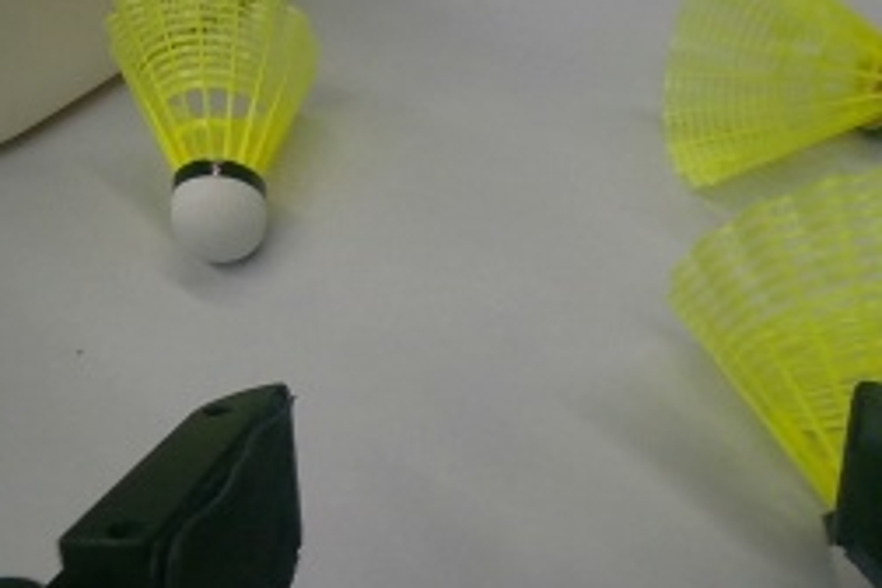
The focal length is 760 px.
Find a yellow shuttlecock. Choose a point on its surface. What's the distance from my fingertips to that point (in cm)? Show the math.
Where the fingertips would meet: at (562, 422), depth ≈ 11.2 cm
Yellow shuttlecock: at (208, 33), depth ≈ 22.1 cm
Forward = object depth - fingertip depth = 22.1 - 11.2 = 10.9 cm
Right of the fingertips ≈ -9.5 cm
Down from the fingertips ≈ -10.7 cm
Total distance = √(forward² + right² + down²) = √(10.9² + (-9.5)² + (-10.7)²) = 18.0 cm
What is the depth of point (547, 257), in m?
0.219
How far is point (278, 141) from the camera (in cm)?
24.0
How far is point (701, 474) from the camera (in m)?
0.172
